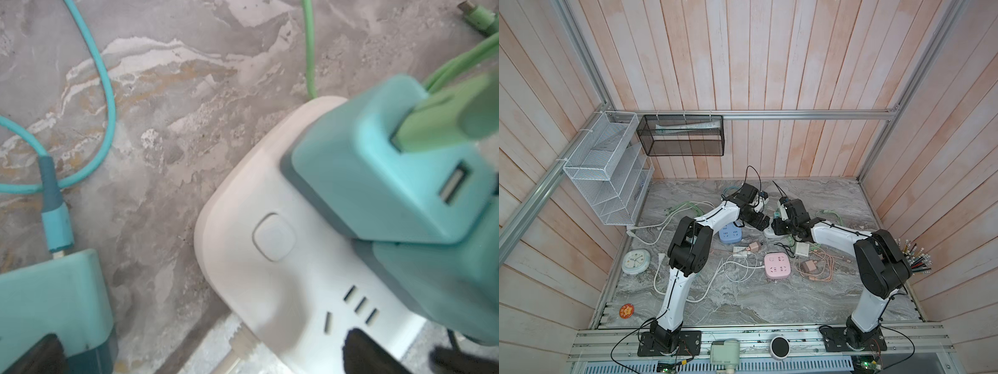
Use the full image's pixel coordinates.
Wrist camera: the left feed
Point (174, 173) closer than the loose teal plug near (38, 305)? Nope
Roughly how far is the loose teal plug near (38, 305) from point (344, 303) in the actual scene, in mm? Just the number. 115
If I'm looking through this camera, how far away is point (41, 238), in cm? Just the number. 11.3
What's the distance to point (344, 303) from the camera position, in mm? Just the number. 122
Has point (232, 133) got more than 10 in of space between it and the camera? Nope
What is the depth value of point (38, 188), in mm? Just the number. 113
